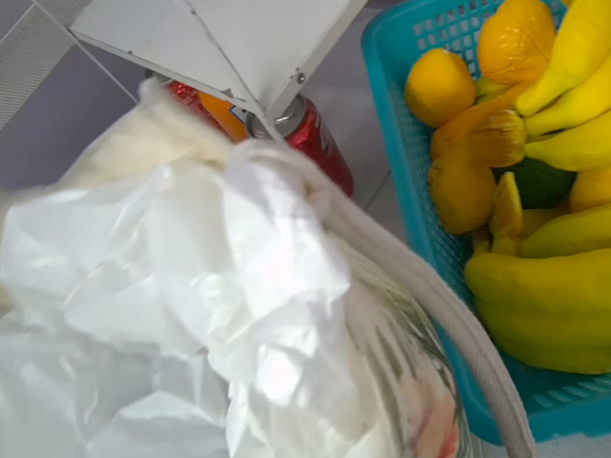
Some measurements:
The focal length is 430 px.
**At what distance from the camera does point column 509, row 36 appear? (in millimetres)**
336

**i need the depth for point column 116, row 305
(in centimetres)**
17.5

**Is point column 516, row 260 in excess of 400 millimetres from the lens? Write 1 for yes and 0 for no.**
0

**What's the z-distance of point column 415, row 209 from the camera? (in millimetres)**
286

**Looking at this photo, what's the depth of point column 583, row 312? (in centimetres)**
22.6

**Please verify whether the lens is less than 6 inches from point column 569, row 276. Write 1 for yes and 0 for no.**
0

